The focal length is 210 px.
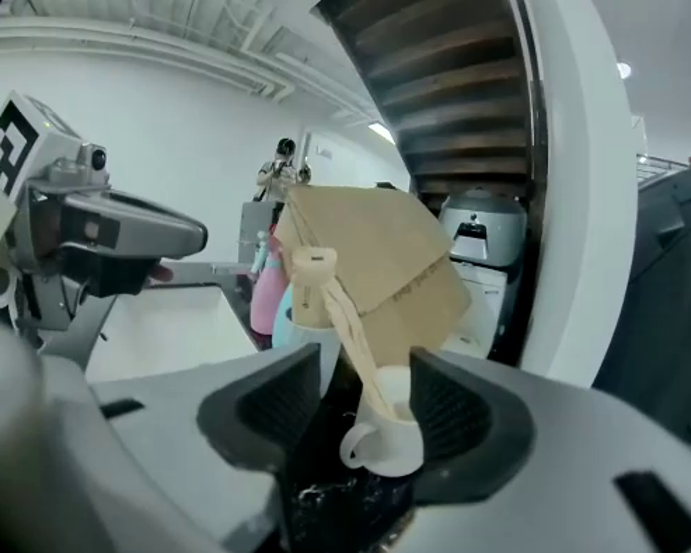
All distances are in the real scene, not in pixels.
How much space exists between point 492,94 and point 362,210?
63.40 inches

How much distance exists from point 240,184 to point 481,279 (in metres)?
2.582

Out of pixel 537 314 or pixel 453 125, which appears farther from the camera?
pixel 453 125

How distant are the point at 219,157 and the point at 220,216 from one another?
2.206 feet

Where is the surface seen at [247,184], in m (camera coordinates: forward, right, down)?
(2.294, -1.198, -1.070)

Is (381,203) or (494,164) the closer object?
(381,203)

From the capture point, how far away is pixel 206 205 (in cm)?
211.4

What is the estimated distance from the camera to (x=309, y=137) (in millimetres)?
2442

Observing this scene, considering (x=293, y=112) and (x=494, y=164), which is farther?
(x=293, y=112)

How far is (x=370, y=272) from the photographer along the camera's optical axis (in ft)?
1.224

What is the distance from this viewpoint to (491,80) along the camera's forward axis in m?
0.831

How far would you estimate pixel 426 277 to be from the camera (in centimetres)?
53.0

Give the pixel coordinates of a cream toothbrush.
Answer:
[353,338]

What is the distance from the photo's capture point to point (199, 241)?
5.87 inches

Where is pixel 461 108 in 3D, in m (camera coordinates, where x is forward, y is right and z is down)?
(1.178, 0.888, -1.293)

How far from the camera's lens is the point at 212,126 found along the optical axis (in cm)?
182.0

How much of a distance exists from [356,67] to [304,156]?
1437mm

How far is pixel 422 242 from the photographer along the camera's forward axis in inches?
21.26
